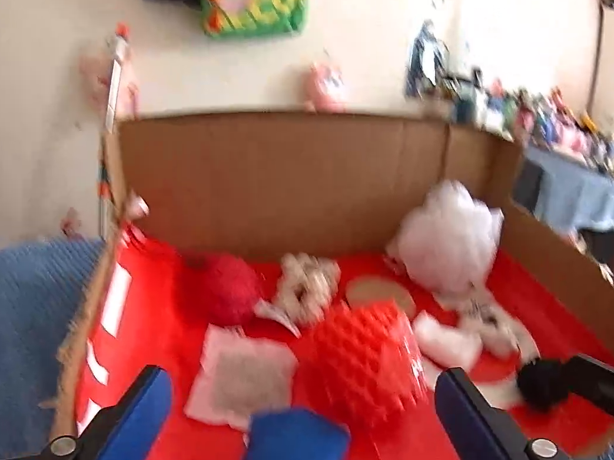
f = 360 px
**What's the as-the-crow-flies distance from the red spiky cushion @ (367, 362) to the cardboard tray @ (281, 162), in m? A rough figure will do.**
0.17 meters

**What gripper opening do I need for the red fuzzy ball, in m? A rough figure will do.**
0.05 meters

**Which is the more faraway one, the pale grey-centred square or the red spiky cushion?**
The pale grey-centred square

